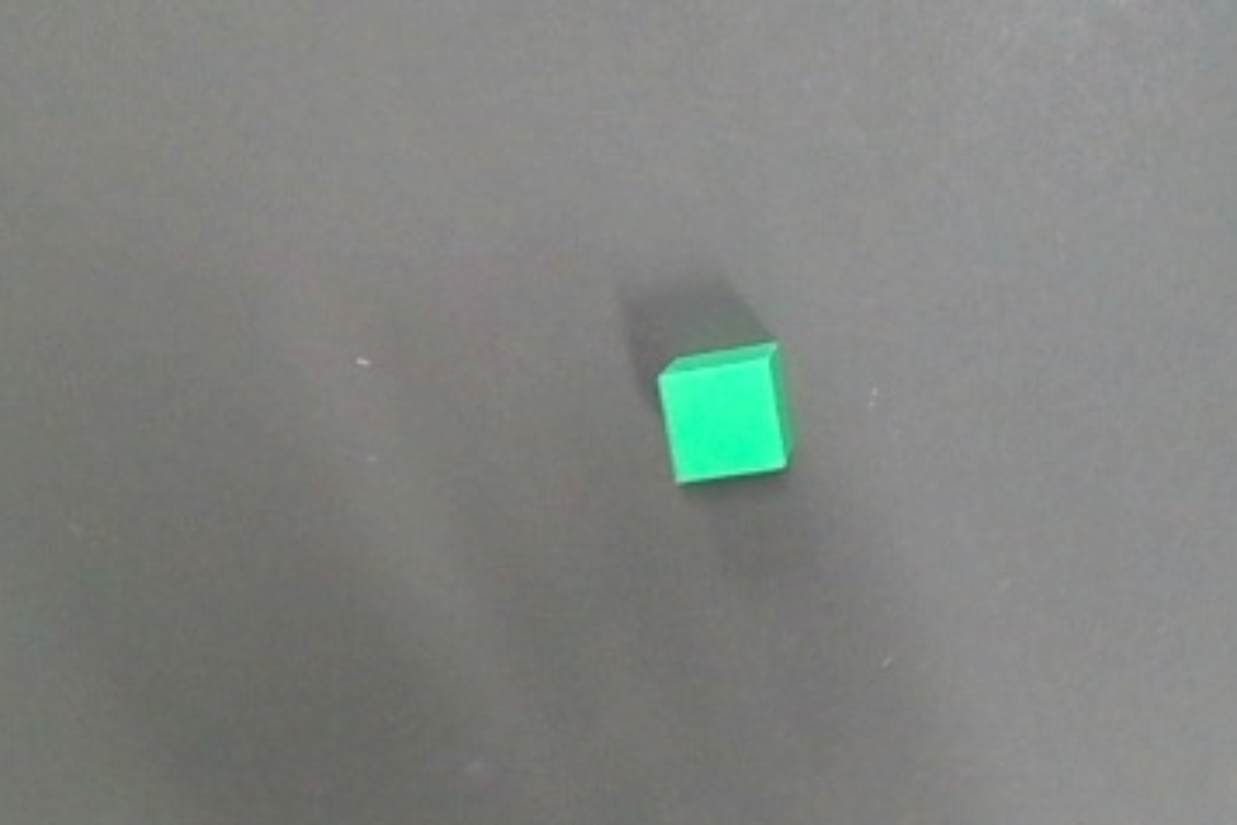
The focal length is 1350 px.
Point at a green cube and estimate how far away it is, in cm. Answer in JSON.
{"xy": [722, 400], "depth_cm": 42.6}
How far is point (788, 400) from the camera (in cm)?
44.7
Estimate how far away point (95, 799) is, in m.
0.563
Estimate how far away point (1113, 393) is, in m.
0.419
